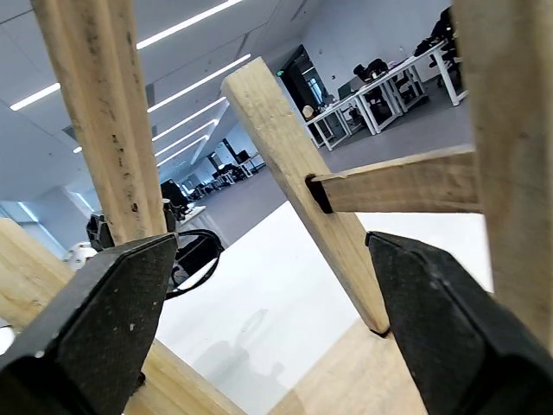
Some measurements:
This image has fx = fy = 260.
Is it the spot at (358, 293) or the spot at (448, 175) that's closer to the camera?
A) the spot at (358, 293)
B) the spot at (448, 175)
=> B) the spot at (448, 175)
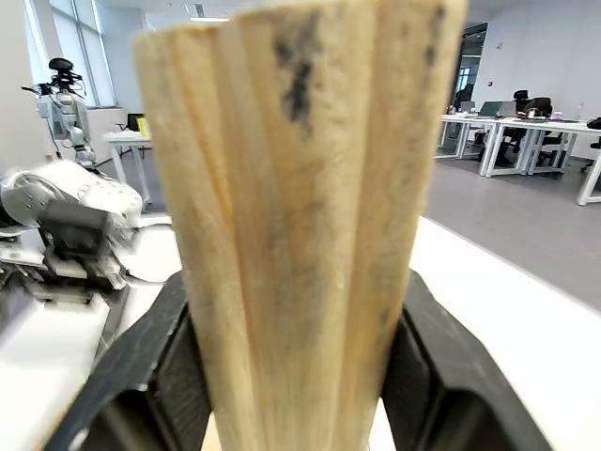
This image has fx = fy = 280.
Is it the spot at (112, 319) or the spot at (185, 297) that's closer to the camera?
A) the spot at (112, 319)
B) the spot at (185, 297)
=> B) the spot at (185, 297)
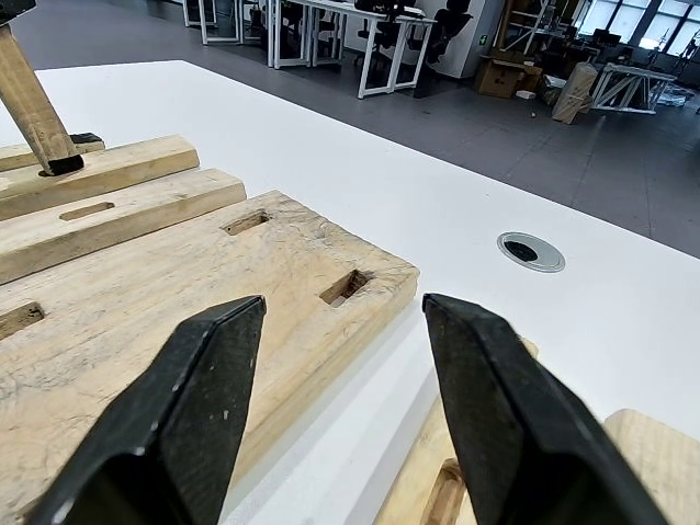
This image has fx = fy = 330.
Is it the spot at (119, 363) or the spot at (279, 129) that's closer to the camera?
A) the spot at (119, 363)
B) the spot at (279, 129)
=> A) the spot at (119, 363)
